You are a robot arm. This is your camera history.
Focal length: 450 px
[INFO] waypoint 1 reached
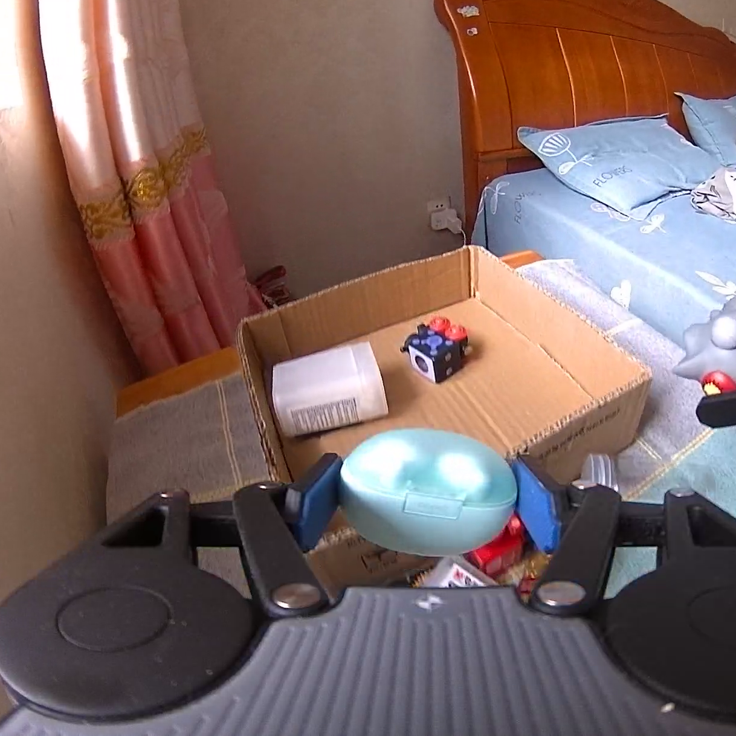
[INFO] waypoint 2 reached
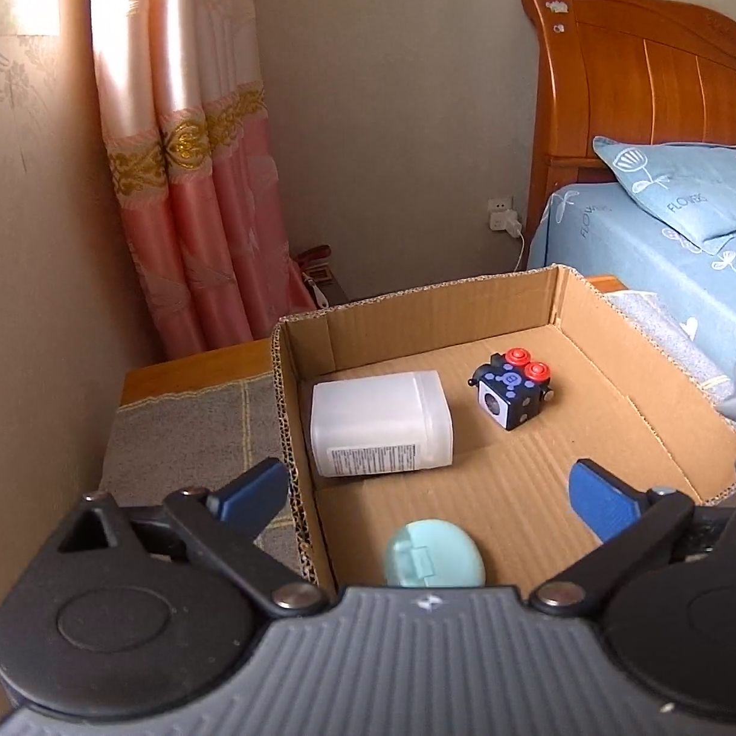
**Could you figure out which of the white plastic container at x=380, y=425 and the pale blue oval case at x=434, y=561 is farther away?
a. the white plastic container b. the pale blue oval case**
a

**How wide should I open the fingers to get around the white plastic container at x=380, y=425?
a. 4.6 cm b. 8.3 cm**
b

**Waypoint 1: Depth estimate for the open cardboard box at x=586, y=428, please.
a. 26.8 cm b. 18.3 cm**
a

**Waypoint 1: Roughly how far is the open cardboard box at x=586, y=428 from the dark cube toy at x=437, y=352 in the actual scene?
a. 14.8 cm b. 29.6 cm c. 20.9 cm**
a

